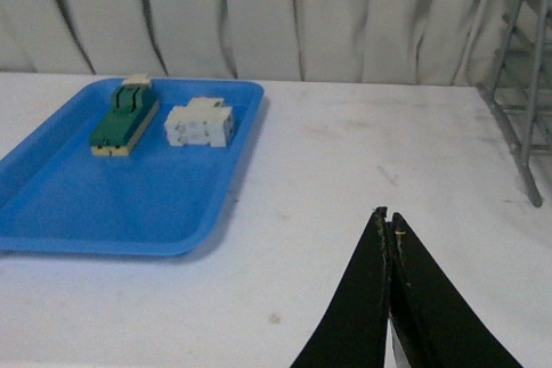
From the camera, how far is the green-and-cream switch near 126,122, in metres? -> 0.572
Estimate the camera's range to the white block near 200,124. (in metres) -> 0.556
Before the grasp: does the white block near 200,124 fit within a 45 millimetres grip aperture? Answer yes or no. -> No
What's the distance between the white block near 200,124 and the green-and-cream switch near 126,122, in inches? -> 4.0
